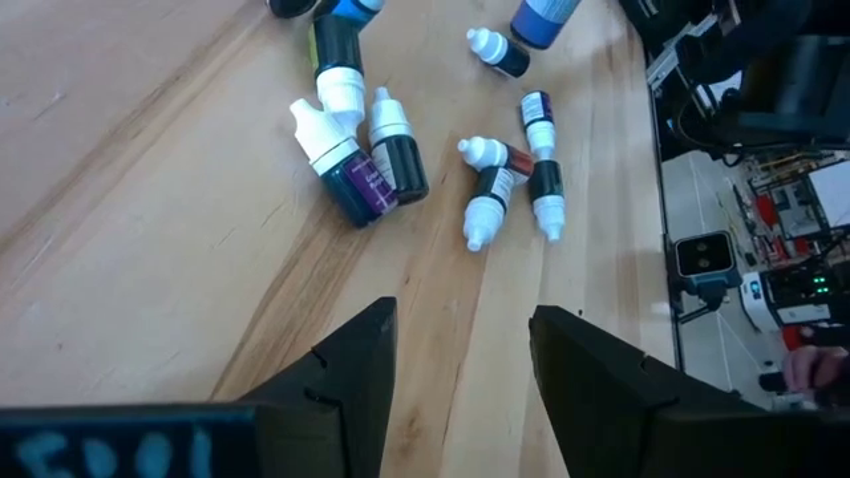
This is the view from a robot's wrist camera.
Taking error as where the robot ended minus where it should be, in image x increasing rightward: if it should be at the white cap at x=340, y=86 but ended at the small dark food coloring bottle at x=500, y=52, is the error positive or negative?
Positive
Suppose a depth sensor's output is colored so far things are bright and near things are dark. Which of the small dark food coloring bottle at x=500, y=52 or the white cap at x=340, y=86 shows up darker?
The white cap
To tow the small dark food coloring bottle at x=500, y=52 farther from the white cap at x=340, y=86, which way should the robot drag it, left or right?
Right
